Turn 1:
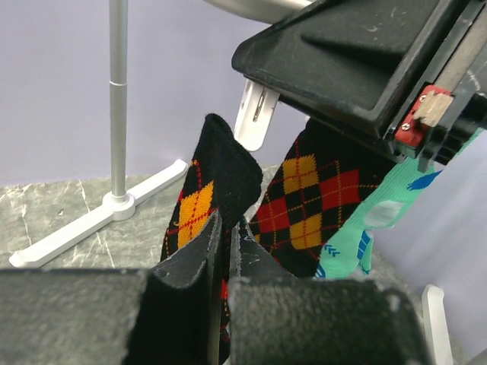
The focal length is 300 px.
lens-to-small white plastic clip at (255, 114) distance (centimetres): 14
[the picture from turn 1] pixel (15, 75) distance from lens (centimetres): 47
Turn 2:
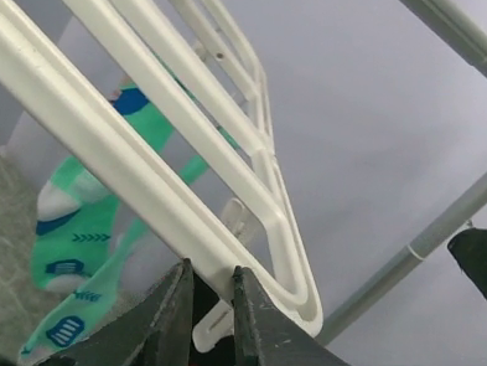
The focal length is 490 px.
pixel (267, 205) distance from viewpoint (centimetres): 24
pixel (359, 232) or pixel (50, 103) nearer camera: pixel (50, 103)
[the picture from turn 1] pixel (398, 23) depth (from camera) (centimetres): 10
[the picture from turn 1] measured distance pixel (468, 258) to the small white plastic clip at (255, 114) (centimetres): 57
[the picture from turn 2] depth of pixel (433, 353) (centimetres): 64
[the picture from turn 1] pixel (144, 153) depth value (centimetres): 65
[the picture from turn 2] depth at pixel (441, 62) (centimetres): 57
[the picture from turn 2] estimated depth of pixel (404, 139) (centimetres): 60
